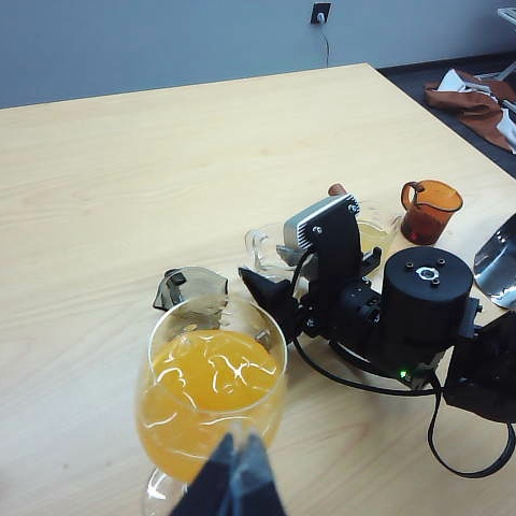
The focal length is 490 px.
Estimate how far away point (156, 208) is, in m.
0.573
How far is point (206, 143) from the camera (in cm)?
67.9
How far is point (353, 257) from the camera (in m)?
0.424
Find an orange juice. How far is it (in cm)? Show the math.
Pixel: (213, 382)
Opposite edges: (138, 430), (276, 363)
Size in pixels = √((276 − 138)² + (430 − 363)²) = 153 px
True size ≈ 7.7 cm
Distance from the camera = focal length × true size ÷ size in pixels = 490 × 7.7 ÷ 153 = 24.7 cm
